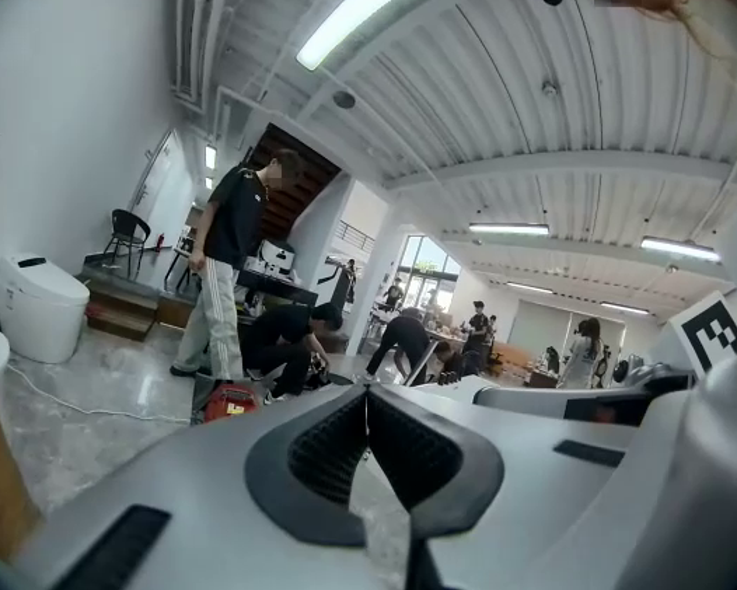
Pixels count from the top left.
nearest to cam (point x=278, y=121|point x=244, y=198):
point x=244, y=198
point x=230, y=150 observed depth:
2.88 m
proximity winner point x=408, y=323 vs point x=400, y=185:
point x=408, y=323
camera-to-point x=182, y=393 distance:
1.04 m
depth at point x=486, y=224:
2.77 m
